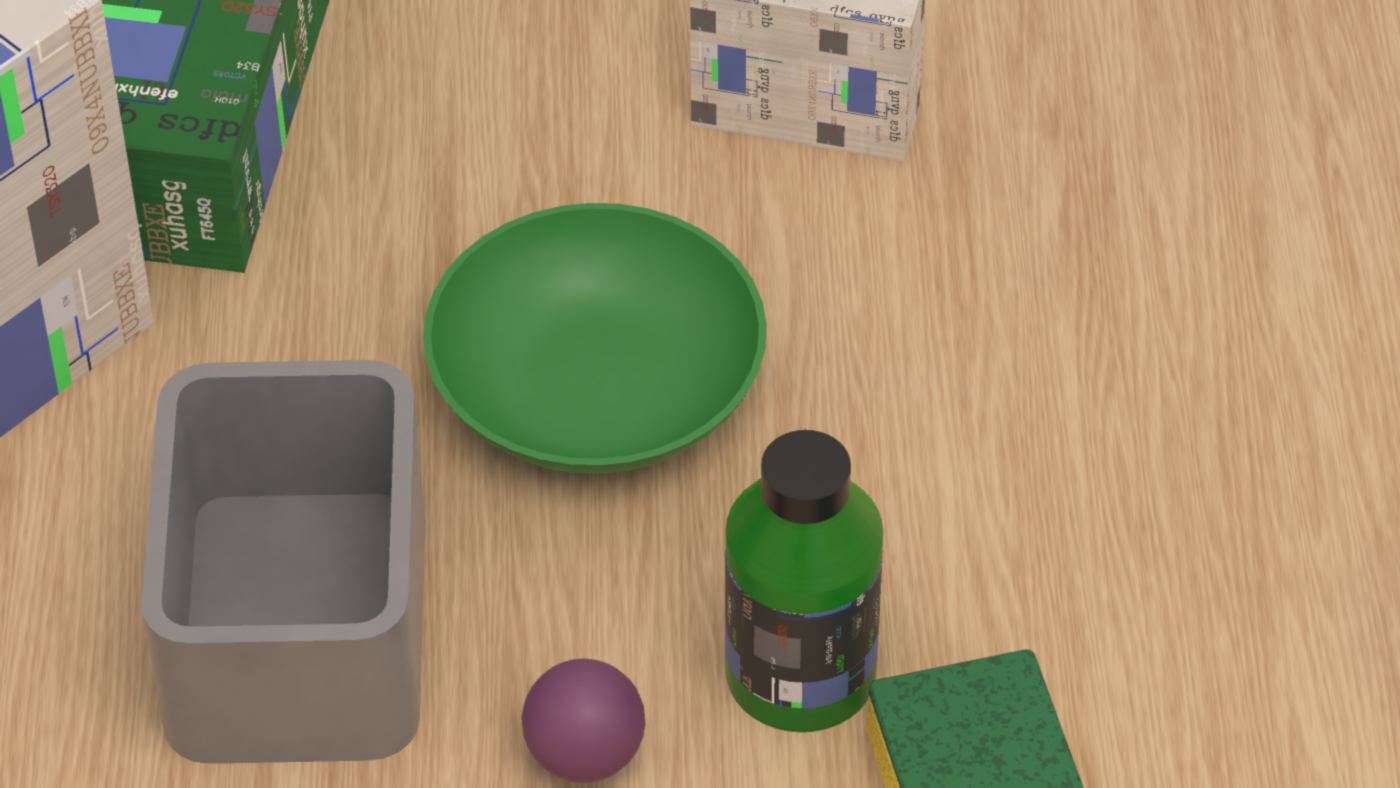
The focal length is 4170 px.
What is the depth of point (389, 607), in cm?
141.1
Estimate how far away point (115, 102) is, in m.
1.490
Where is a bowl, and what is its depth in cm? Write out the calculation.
Position in the image: (595, 337)
Edge pixels: (423, 338), (765, 338)
Span in pixels = 765 - 423 = 342 px
Physical span: about 12.6 cm
Depth = focal length * physical span / span in pixels = 4170 * 12.6 / 342 = 153.6 cm
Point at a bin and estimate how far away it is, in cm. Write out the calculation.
Position in the image: (286, 551)
Edge pixels: (283, 361), (283, 761)
Span in pixels = 761 - 361 = 400 px
Physical span: about 14.2 cm
Depth = focal length * physical span / span in pixels = 4170 * 14.2 / 400 = 148.0 cm
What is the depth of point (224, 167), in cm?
155.5
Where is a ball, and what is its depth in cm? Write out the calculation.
Position in the image: (583, 720)
Edge pixels: (522, 720), (644, 720)
Span in pixels = 644 - 522 = 122 px
Physical span: about 4.2 cm
Depth = focal length * physical span / span in pixels = 4170 * 4.2 / 122 = 143.6 cm
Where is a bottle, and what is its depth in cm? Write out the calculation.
Position in the image: (802, 587)
Edge pixels: (725, 581), (880, 581)
Span in pixels = 880 - 725 = 155 px
Physical span: about 5.3 cm
Depth = focal length * physical span / span in pixels = 4170 * 5.3 / 155 = 142.6 cm
